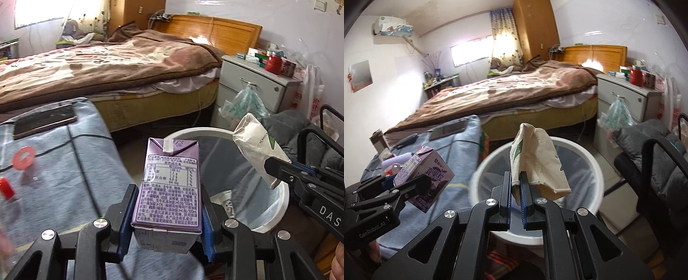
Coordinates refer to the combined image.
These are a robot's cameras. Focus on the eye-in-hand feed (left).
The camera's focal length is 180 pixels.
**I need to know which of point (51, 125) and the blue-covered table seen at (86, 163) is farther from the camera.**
point (51, 125)

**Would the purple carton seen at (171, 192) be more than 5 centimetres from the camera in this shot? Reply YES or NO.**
YES

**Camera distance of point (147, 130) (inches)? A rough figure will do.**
45 inches

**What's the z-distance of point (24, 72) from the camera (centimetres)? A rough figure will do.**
85 centimetres

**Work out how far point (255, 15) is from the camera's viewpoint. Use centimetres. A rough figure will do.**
105 centimetres

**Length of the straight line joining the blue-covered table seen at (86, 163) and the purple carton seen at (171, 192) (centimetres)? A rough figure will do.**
20 centimetres

